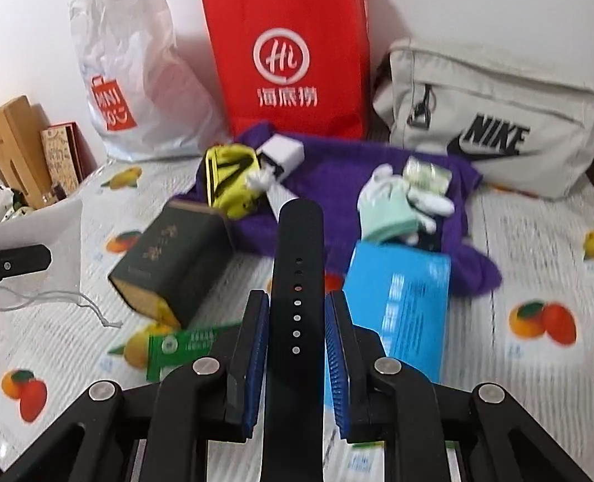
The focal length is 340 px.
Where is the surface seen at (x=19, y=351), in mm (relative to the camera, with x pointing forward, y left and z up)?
(294, 331, -142)

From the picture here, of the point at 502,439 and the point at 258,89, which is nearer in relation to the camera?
the point at 502,439

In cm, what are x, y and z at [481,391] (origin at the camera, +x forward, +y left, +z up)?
(6.8, -4.4, -3.7)

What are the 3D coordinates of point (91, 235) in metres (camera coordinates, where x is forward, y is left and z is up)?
(0.437, 0.300, 0.003)

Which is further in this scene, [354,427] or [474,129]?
[474,129]

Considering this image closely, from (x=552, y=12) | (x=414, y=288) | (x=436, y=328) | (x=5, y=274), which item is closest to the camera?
(x=5, y=274)

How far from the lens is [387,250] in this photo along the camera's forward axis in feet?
0.955

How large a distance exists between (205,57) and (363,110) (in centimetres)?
33.7

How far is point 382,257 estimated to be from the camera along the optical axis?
284mm

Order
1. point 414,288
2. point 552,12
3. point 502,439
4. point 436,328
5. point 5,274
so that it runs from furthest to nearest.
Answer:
1. point 552,12
2. point 414,288
3. point 436,328
4. point 5,274
5. point 502,439

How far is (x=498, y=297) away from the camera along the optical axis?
0.303 metres

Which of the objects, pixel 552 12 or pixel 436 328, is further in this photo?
pixel 552 12

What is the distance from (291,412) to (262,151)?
0.382 metres

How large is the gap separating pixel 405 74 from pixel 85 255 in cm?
51.4

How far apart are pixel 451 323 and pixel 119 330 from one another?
33.4cm

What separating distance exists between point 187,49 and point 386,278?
1.911 ft

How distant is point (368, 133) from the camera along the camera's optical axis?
53.6cm

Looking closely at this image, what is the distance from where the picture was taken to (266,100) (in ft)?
1.635

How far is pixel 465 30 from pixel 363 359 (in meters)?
0.576

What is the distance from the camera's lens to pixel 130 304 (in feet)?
1.078

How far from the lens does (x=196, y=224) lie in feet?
1.101

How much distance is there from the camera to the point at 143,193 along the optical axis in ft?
1.641

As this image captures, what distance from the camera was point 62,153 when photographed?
79.4 cm
